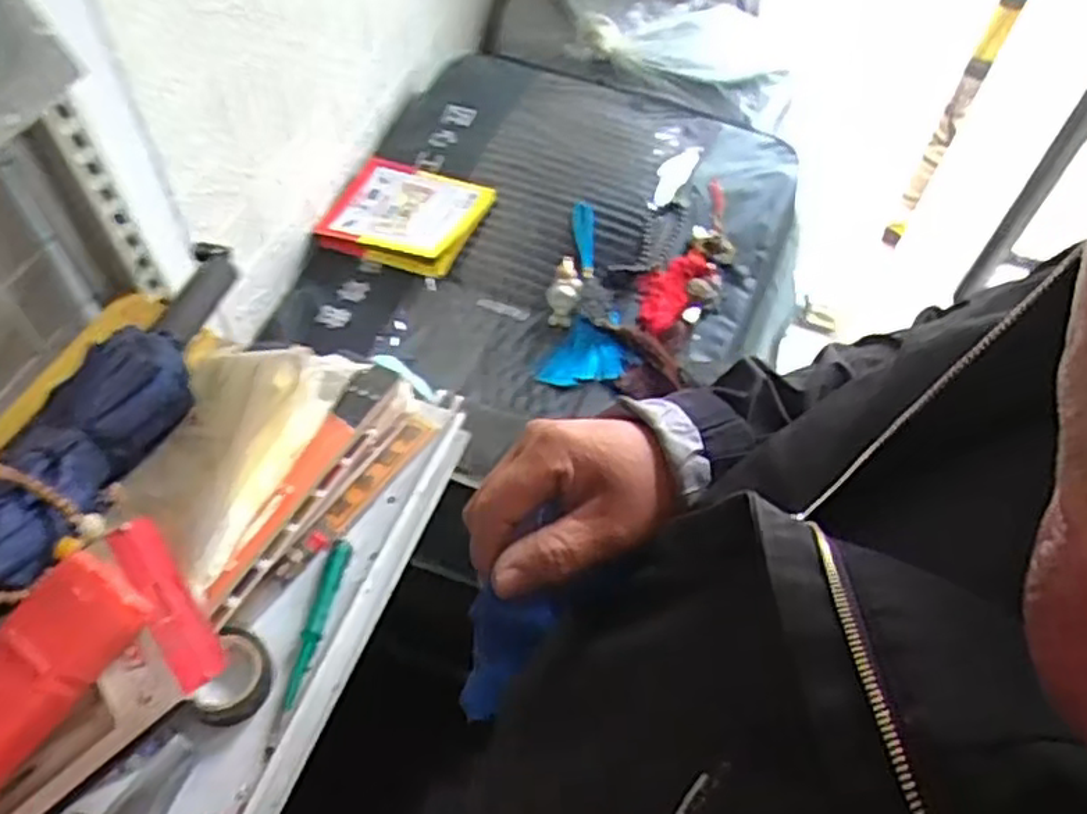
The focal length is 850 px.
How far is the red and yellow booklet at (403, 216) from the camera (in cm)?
113.3
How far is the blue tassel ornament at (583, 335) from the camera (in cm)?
102.5
